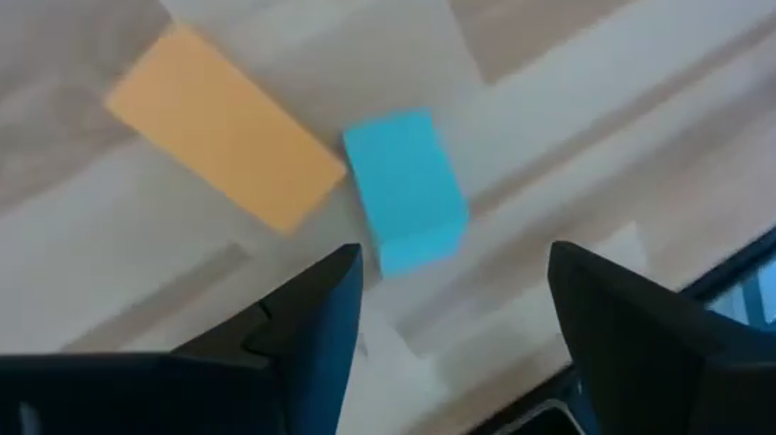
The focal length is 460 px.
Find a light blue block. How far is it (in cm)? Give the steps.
Pixel: (416, 208)
Edge pixels: (388, 116), (430, 259)
Size in the image = √((430 - 388)² + (259 - 116)²) = 149 px
Real size ≈ 4.9 cm
Depth = focal length · real size / size in the image = 460 · 4.9 / 149 = 15.1 cm
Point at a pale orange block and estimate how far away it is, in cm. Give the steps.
Pixel: (186, 99)
Edge pixels: (139, 60), (313, 206)
Size in the image = √((313 - 139)² + (206 - 60)²) = 227 px
Real size ≈ 5.9 cm
Depth = focal length · real size / size in the image = 460 · 5.9 / 227 = 12.0 cm
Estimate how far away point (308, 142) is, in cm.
13.3
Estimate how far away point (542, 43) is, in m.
0.158
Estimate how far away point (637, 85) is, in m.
0.174
